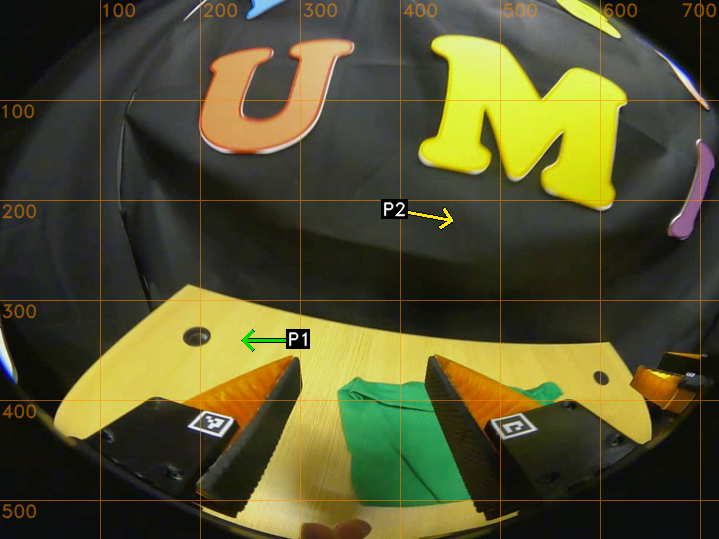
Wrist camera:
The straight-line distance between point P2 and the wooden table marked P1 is 40.5 cm.
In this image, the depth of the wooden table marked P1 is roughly 36.6 cm.
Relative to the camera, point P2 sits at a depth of 32.7 cm.
